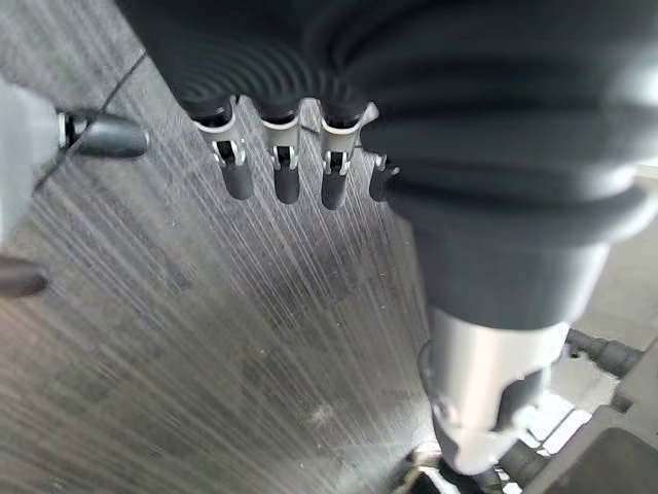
distant one of the spot at (381, 474), the spot at (132, 324): The spot at (381, 474).
farther from camera (the spot at (333, 416) vs the spot at (110, 90)): The spot at (333, 416).
measured depth of the spot at (355, 213): 83.3cm.
